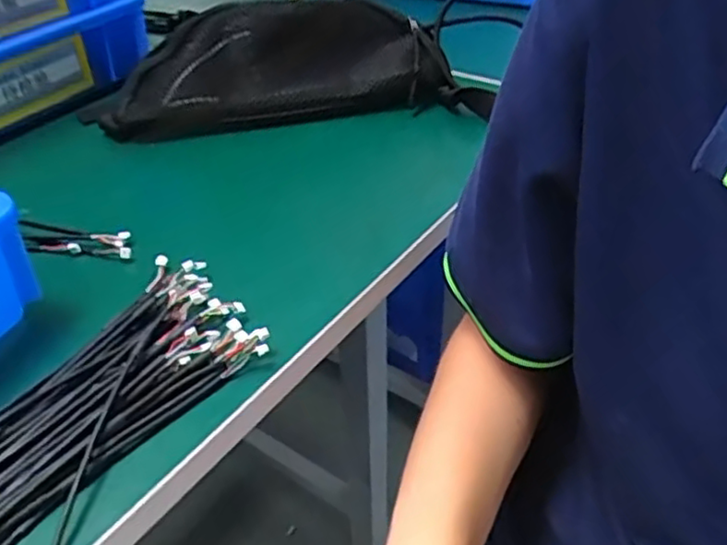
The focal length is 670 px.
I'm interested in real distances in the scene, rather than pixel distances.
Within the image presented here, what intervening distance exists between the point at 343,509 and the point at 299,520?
0.14m

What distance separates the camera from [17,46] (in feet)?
1.76

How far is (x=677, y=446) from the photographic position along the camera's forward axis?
295mm

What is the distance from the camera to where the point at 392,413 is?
100.5 centimetres

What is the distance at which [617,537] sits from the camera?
0.35m

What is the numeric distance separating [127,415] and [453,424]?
0.16 metres

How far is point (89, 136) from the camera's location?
1.889 ft

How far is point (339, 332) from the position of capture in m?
0.39

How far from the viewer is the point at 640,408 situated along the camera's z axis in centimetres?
30.1

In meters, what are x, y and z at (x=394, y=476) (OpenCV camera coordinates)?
(0.047, 0.314, 1.027)

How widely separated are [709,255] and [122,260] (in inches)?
13.36

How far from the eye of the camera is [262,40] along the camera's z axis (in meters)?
0.55

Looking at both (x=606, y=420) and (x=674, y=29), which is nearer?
(x=674, y=29)

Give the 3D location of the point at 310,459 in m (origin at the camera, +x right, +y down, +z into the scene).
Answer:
(-0.080, 0.281, 0.999)

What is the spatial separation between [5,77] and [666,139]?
512 mm

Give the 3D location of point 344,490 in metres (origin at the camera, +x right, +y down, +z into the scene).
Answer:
(-0.029, 0.338, 1.031)

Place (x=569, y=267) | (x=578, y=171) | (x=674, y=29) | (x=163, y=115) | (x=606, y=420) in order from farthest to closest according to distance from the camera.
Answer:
1. (x=163, y=115)
2. (x=606, y=420)
3. (x=569, y=267)
4. (x=578, y=171)
5. (x=674, y=29)

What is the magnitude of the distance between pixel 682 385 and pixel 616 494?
0.09 m

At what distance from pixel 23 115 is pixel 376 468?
68.1cm

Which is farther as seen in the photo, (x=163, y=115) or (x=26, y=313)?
(x=163, y=115)

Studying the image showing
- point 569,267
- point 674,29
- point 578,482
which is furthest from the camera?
point 578,482

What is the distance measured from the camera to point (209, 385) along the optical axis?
345mm

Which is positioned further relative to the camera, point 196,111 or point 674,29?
point 196,111
